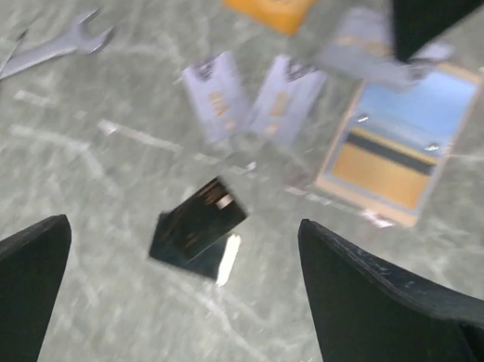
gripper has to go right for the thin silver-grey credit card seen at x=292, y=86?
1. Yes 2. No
1.
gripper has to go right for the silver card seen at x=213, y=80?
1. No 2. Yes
2.
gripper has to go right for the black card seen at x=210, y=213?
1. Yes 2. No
1.
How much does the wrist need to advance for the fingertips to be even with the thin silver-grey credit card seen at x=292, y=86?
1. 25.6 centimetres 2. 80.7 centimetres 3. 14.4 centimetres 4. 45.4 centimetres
1.
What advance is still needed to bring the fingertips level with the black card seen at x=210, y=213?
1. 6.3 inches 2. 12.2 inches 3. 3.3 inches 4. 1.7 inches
1.
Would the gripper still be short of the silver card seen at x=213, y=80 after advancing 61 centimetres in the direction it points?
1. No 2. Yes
1.
